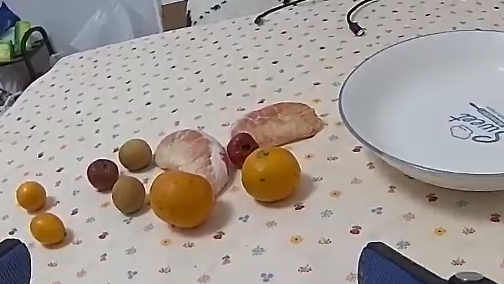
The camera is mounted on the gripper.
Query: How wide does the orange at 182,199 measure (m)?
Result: It's about 0.044m across.
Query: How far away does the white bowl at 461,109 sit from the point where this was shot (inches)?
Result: Maybe 14.5in.
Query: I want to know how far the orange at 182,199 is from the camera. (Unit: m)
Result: Maybe 0.334m.
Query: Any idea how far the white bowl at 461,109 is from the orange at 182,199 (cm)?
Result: About 23.0cm apart.
